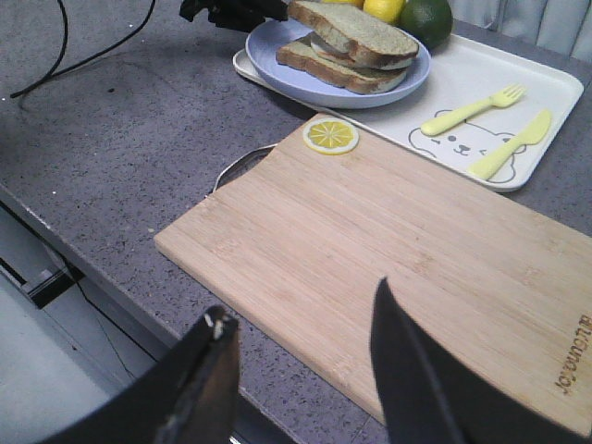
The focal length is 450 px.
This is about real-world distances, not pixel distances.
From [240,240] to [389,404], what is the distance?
0.939ft

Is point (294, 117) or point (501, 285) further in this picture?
point (294, 117)

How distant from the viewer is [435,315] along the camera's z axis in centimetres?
33.5

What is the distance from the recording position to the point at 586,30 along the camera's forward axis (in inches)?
24.18

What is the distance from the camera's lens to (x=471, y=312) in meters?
0.34

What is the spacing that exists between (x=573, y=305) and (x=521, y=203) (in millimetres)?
123

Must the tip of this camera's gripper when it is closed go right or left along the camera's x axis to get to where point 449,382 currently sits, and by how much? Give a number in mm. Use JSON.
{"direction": "right", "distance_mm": 23}

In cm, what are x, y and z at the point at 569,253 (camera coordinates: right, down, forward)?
(22.7, 3.5, 37.8)

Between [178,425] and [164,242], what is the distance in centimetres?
31.8

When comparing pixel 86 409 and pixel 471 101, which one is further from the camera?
pixel 86 409

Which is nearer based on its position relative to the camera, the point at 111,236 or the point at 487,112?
the point at 111,236

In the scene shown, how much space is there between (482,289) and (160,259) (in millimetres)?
259

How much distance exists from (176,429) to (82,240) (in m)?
0.37

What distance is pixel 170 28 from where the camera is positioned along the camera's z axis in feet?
2.17

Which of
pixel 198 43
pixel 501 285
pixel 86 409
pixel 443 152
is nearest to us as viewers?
pixel 501 285

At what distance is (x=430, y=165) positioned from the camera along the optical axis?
44.7 cm

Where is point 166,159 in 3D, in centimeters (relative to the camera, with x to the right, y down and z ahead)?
(-12.9, -5.3, 46.7)

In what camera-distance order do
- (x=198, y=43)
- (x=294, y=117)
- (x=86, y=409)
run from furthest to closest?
(x=86, y=409) → (x=198, y=43) → (x=294, y=117)

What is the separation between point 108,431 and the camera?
0.06 metres

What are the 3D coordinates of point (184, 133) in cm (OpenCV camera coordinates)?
(-11.8, -8.5, 49.7)

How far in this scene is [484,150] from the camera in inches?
19.17

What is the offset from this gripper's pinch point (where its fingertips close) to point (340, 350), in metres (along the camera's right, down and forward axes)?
(0.030, 0.064, 0.198)

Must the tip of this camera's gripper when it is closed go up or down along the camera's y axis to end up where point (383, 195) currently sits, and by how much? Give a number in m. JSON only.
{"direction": "up", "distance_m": 0.046}

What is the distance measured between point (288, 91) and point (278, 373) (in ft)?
1.03

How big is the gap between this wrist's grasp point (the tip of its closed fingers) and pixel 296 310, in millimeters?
222

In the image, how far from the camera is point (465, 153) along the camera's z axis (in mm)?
483

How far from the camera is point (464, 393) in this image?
0.07 metres
